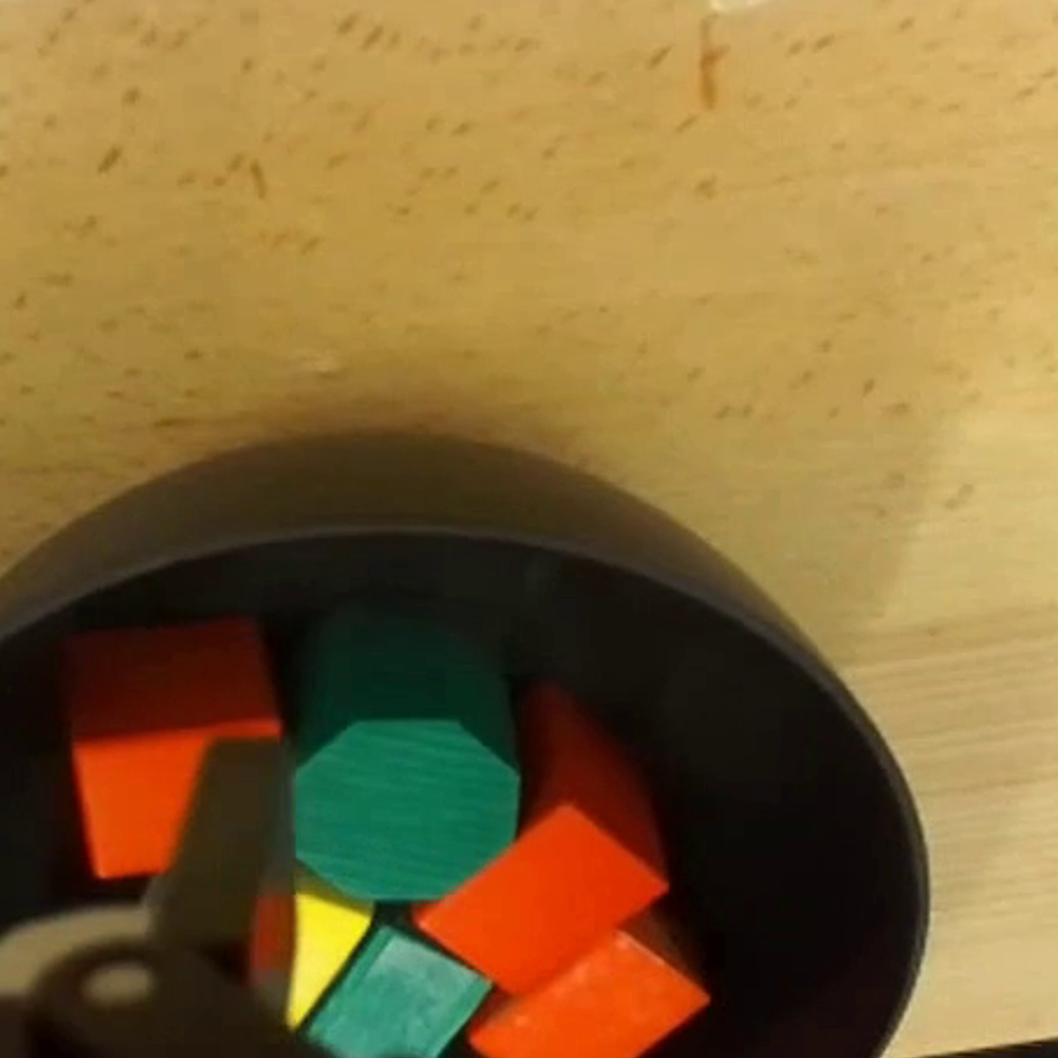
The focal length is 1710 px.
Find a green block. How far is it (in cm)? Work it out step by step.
Location: (404, 700)
Edges: (404, 616), (404, 900)
Size in pixels = 900 - 616 = 284 px
Real size ≈ 4.6 cm
Distance = focal length * real size / size in pixels = 1710 * 4.6 / 284 = 27.7 cm
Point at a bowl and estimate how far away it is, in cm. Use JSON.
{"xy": [809, 851], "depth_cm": 28.9}
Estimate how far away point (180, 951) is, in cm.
11.6
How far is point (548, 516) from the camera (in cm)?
22.8
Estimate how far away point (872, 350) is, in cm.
27.7
